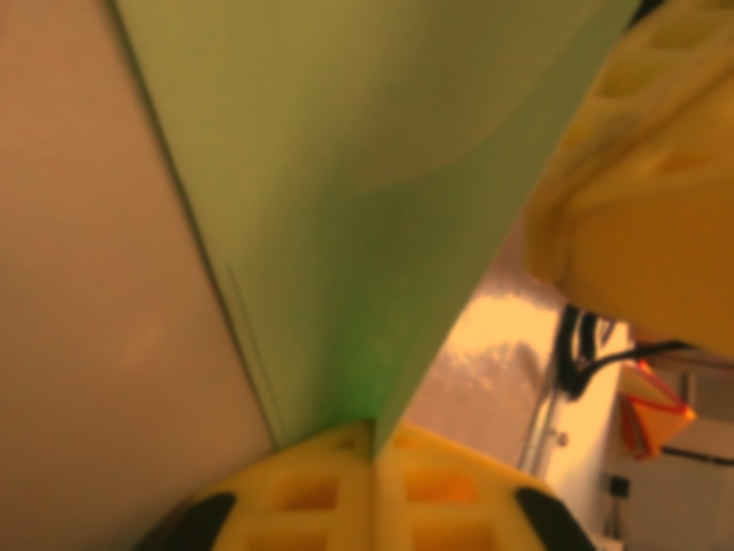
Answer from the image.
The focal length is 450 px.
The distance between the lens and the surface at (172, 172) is 6 cm.
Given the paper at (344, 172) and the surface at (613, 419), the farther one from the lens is the surface at (613, 419).
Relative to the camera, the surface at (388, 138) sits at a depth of 8 cm.
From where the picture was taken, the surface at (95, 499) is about 6 cm away.
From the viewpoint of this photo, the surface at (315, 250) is 8 cm away.
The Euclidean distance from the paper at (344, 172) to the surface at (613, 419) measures 68 cm.
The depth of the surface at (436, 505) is 6 cm.
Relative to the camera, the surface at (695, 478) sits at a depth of 184 cm.
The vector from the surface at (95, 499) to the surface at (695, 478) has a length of 240 cm.
